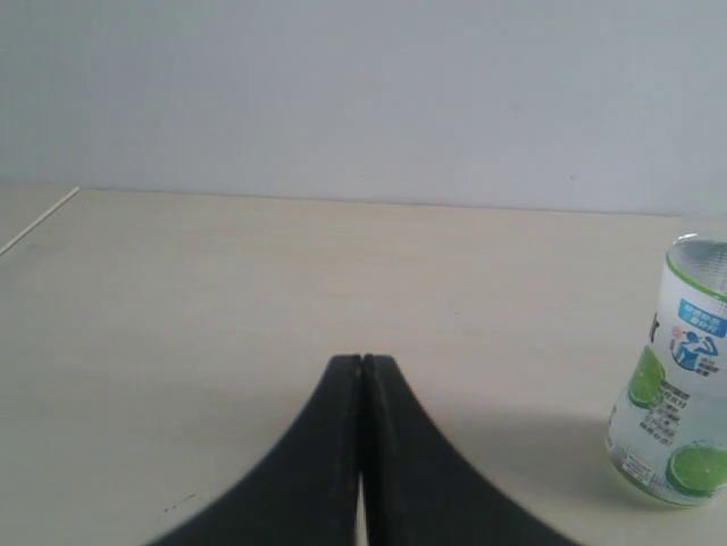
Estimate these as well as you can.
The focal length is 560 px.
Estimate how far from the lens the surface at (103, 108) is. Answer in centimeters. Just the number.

66.4

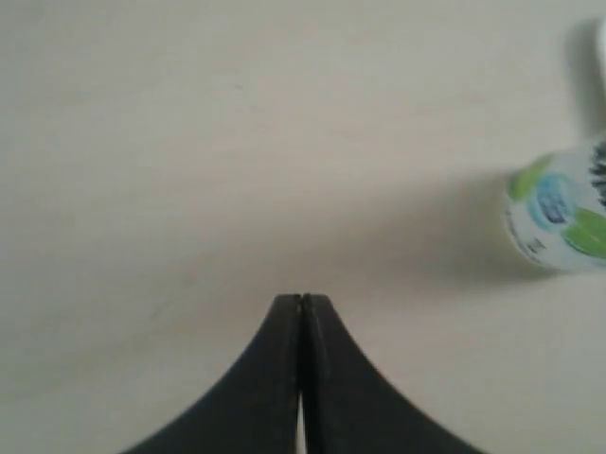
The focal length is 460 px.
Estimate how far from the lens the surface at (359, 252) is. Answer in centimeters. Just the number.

29.3

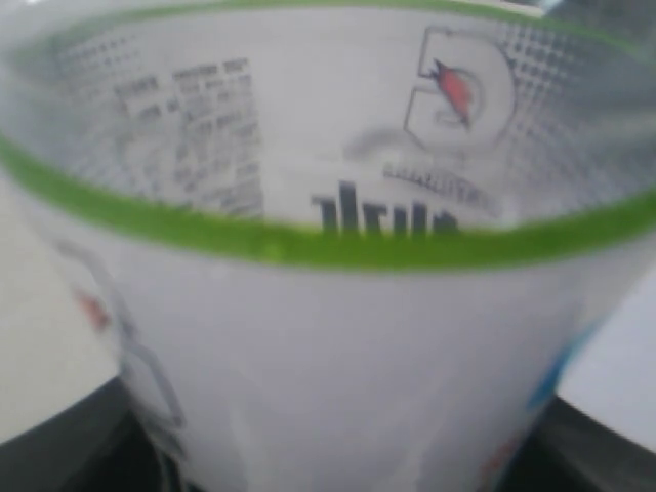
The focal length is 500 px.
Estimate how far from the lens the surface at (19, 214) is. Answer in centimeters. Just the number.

34.6

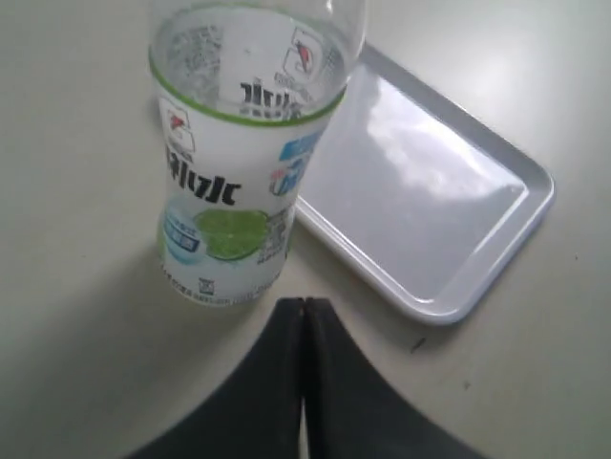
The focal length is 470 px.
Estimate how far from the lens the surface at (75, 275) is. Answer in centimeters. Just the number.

24.9

